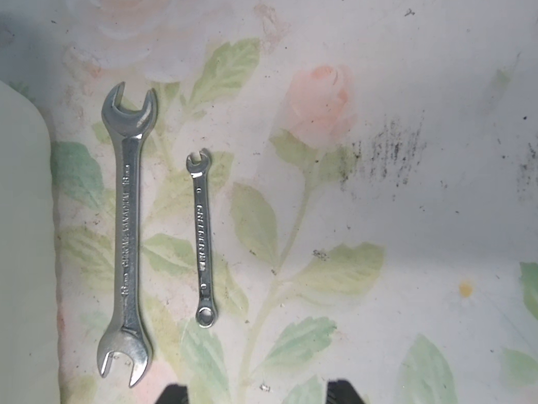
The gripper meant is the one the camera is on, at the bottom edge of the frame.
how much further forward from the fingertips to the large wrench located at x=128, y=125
About 15.4 centimeters

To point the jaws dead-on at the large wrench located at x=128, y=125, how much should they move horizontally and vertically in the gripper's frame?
Left by 7.7 centimeters, up by 2.6 centimeters

